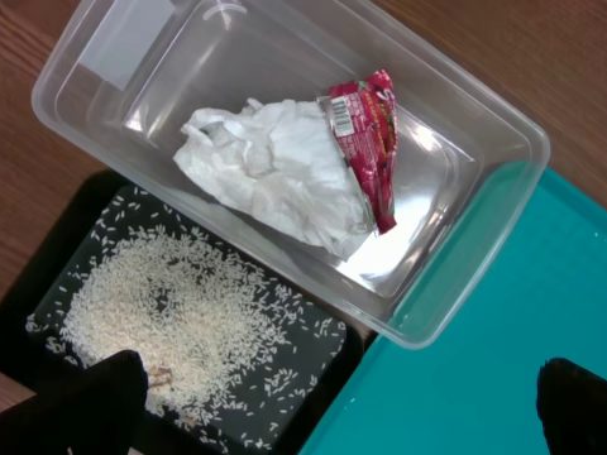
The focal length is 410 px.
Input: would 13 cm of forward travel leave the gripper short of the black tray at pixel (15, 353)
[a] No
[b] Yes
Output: [b] Yes
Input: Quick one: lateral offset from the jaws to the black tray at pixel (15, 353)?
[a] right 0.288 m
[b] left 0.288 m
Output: [b] left 0.288 m
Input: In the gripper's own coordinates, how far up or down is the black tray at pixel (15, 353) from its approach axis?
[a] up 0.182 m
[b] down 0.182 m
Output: [b] down 0.182 m
